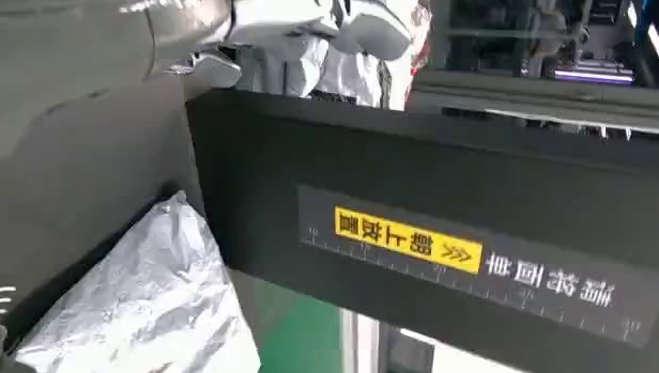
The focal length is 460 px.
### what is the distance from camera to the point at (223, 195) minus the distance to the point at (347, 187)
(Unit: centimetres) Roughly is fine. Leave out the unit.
6

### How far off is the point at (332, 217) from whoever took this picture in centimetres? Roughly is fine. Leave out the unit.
30

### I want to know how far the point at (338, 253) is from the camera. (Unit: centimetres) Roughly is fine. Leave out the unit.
31

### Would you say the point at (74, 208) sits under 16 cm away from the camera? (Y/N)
N

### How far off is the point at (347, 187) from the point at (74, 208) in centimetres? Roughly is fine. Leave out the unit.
16

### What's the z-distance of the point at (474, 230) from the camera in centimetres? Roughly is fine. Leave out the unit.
26

